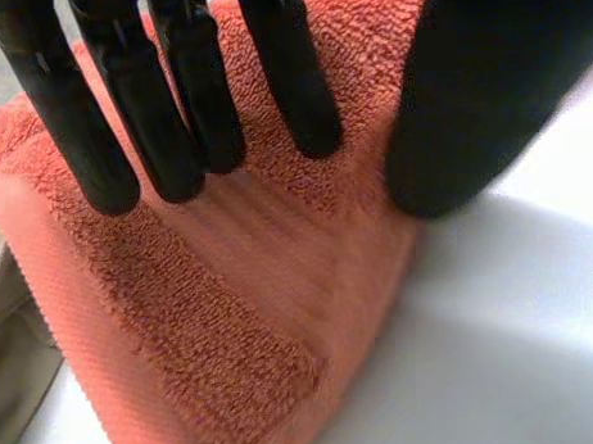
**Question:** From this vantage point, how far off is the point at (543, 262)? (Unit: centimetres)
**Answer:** Depth: 10.2 centimetres.

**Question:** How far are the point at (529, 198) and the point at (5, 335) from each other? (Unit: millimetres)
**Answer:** Looks like 149 millimetres.

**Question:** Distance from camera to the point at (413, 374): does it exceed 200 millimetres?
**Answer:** no

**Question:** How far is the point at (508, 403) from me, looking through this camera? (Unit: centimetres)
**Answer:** It's about 8.6 centimetres away.

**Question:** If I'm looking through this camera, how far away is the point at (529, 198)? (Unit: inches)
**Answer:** It's 4.5 inches away.

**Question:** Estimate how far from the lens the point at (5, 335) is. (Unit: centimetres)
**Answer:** It's 14.7 centimetres away.

